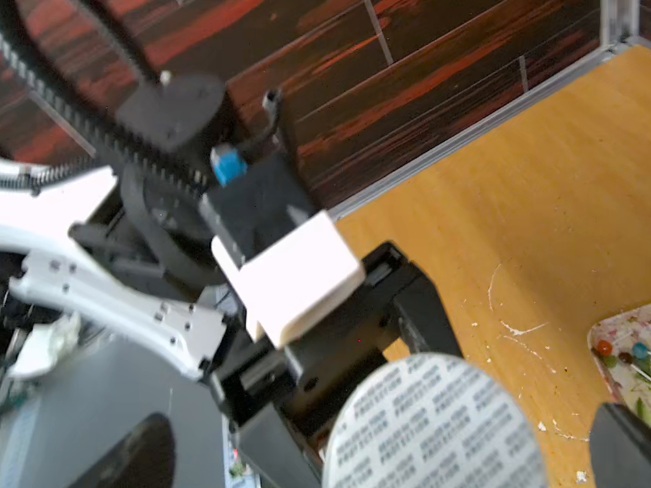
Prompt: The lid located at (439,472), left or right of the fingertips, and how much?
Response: 14 millimetres to the right

